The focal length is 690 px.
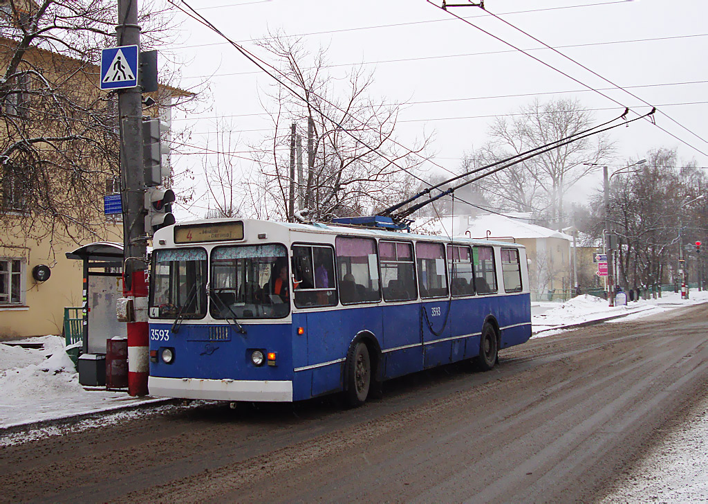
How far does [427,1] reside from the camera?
13.0m

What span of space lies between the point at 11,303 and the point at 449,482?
67.3ft

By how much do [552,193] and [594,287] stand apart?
11195 millimetres

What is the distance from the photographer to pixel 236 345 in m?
8.80

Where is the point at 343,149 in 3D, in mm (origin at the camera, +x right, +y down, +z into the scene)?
(-325, -3113, 20953)

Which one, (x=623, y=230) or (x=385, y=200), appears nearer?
(x=385, y=200)

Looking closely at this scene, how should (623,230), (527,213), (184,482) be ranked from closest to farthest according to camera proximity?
(184,482) → (623,230) → (527,213)

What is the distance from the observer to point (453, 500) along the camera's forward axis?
562cm

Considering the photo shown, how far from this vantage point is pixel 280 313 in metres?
8.67

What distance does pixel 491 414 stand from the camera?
9289 mm

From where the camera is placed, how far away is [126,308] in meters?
9.95

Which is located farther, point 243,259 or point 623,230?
point 623,230

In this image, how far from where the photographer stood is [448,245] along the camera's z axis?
1330 cm

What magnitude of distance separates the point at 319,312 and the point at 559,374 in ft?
20.0

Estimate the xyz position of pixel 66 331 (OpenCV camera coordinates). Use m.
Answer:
(-6.82, 1.88, 16.41)

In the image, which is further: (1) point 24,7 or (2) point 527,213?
(2) point 527,213

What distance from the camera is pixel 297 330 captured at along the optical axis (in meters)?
8.70

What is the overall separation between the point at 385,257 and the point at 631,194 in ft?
168

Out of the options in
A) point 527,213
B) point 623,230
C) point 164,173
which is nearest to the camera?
point 164,173

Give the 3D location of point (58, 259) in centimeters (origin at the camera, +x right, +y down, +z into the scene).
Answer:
(-1032, 25, 2414)

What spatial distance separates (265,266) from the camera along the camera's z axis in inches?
346

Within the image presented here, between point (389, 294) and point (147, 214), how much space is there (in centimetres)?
392

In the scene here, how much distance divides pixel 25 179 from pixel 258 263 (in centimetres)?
716
